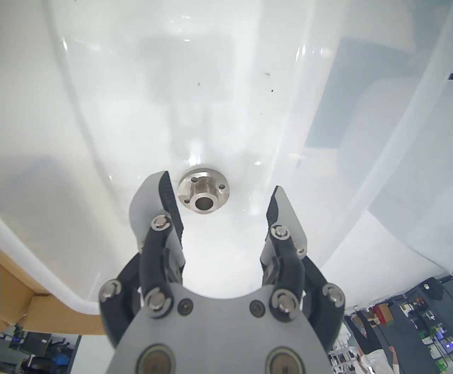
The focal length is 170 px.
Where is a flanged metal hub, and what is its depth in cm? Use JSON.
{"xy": [204, 191], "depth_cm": 16.3}
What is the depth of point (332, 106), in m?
0.148
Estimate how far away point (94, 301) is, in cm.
13.9
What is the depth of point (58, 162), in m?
0.153
